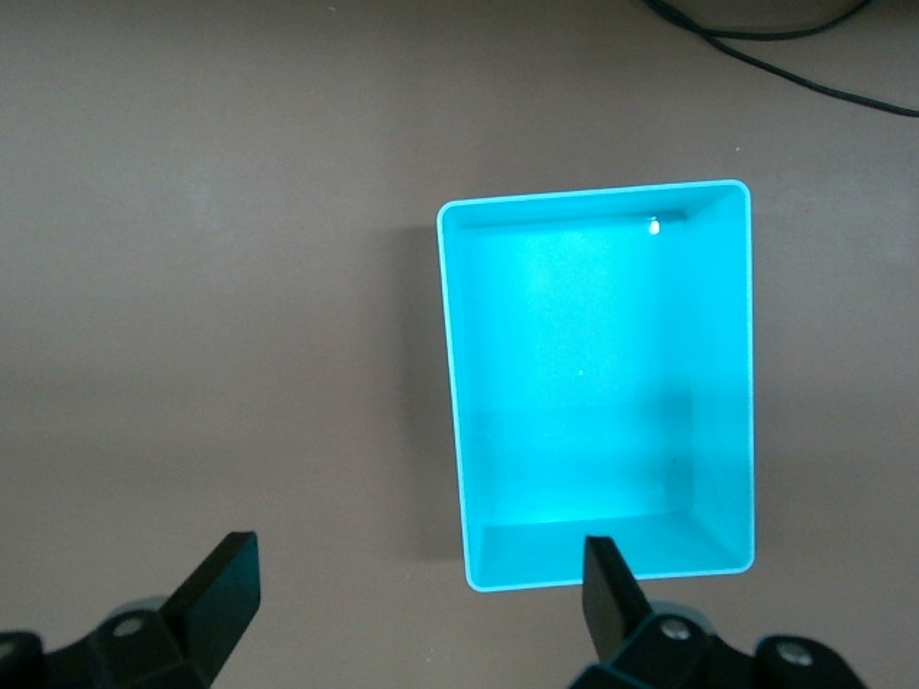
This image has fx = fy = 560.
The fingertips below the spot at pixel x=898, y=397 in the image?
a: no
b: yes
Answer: b
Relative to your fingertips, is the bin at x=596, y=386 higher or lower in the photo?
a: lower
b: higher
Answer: b
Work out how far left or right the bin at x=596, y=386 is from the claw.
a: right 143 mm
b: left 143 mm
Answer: a
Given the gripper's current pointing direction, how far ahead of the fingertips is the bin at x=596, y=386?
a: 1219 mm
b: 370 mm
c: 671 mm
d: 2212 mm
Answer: b
